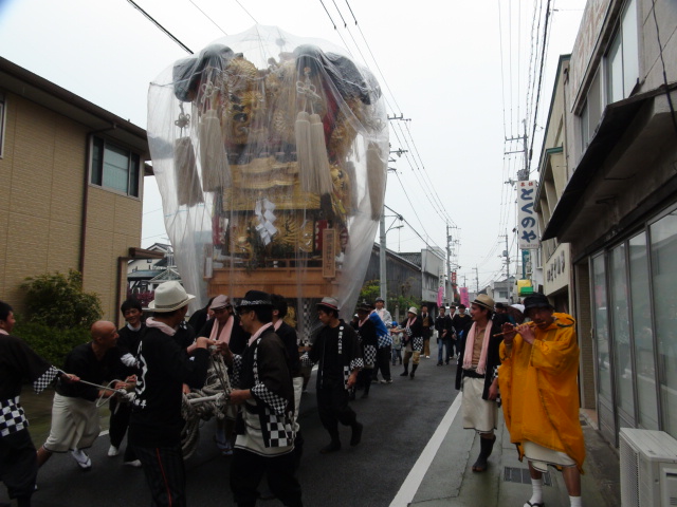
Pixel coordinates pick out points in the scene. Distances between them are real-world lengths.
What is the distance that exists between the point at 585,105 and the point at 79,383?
8.02 meters

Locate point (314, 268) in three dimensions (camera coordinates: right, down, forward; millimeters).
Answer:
(-318, 205, 6703)

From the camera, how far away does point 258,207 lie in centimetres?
655

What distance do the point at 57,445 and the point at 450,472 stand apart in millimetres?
3909

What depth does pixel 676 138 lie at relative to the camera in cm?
345

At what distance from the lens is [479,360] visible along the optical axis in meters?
5.52

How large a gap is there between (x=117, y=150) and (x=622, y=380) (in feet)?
43.9

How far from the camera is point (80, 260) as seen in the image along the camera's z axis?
507 inches

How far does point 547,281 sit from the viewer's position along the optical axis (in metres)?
14.4

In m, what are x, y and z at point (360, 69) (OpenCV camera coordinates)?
(0.32, -2.72, 7.39)

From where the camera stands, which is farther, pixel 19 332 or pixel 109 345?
pixel 19 332

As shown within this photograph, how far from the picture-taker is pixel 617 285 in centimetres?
579

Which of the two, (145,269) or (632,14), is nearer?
(632,14)

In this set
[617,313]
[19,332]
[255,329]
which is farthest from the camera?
[19,332]

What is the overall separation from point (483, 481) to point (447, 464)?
59 cm

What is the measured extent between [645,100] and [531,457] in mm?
2824

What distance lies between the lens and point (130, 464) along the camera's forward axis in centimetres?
539

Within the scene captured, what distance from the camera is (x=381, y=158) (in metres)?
7.60

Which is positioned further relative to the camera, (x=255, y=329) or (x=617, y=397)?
(x=617, y=397)

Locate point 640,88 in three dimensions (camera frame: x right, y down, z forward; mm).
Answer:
(2689, -1474, 4473)

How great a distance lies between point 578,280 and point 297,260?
491 cm

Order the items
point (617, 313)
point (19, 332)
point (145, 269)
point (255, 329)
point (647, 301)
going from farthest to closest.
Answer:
1. point (145, 269)
2. point (19, 332)
3. point (617, 313)
4. point (647, 301)
5. point (255, 329)

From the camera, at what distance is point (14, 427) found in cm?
391
